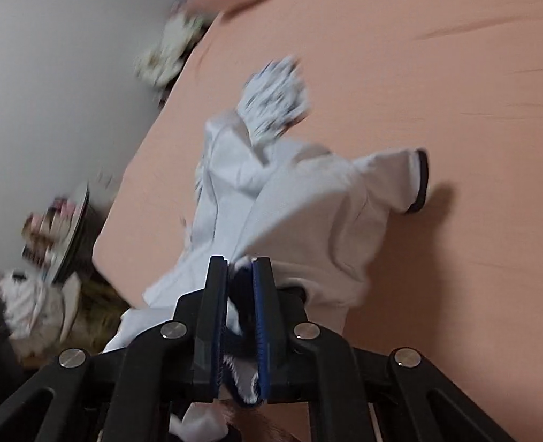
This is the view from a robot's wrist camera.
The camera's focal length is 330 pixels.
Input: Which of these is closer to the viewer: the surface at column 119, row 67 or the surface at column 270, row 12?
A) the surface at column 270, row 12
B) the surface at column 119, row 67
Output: A
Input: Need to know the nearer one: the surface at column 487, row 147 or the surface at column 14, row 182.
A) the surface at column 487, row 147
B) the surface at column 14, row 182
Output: A
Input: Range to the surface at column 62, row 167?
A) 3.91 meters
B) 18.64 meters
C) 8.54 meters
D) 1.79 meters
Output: D
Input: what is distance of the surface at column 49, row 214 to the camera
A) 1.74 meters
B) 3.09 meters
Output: A
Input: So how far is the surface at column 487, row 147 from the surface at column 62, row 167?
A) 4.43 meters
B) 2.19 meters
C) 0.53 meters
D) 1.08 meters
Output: B
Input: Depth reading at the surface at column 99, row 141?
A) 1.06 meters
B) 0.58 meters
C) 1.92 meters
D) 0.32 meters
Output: C
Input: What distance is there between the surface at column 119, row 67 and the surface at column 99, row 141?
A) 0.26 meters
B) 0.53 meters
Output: B
